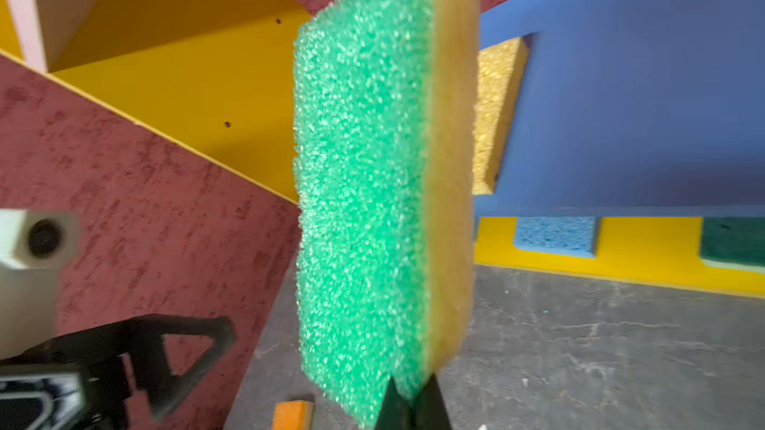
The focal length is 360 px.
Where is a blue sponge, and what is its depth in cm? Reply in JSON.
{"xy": [557, 235], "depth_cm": 33.5}
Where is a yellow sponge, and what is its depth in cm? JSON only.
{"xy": [503, 58], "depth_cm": 28.0}
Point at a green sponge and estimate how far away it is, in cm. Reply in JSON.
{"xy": [385, 65], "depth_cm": 9.2}
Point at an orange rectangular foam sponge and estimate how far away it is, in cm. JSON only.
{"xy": [291, 423], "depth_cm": 49.8}
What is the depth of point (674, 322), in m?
0.272
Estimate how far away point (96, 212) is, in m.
0.594
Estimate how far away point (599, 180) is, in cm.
20.4
